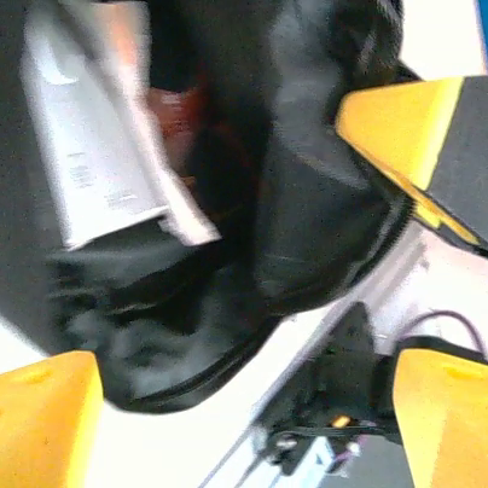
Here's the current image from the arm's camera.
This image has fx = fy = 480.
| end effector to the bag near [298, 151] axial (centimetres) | 11 |
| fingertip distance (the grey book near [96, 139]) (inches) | 7 |
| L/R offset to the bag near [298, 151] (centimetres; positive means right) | +2 |
